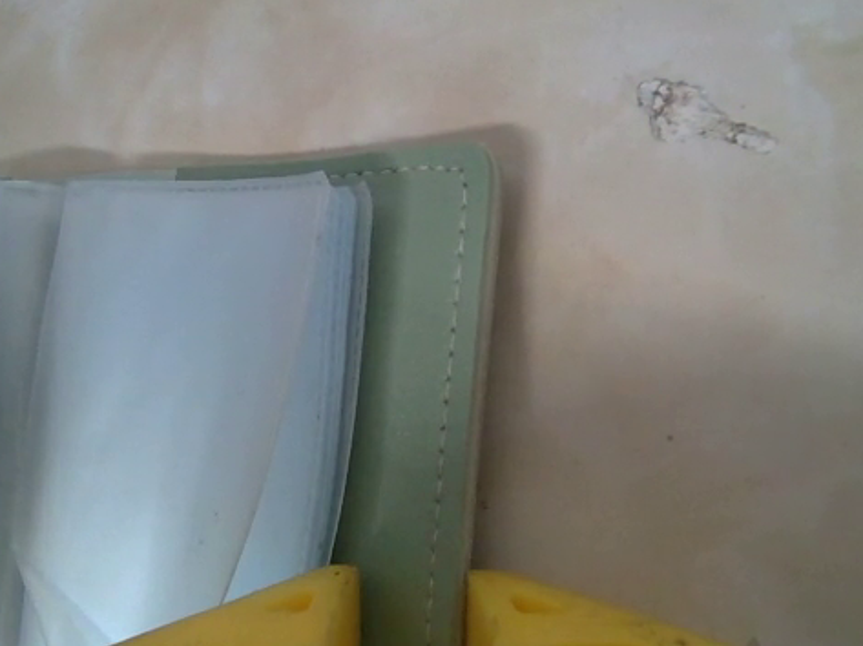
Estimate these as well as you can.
Could you estimate how far the grey-green folding card holder near (404,531) is from the fingertips of the gripper? 1.0 cm
Tell me the sideways distance I'd have to cover to line up with the whitish scuff near (679,110). 3.1 cm to the right
What is the projected distance from the fingertips to the whitish scuff near (679,110) along the approach direction? 1.8 cm
Robot, how far up or down in your own frame do you need to shift to line up with the whitish scuff near (679,110)? 5.9 cm up
